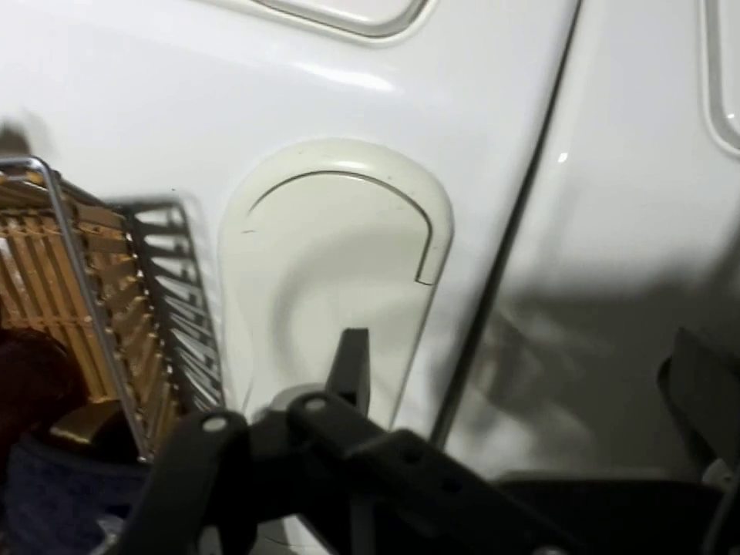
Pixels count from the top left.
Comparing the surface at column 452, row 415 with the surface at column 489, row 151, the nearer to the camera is the surface at column 489, row 151.
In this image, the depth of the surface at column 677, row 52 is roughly twenty-eight centimetres.
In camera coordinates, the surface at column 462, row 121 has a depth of thirty centimetres.
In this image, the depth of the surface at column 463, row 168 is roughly thirty-one centimetres.
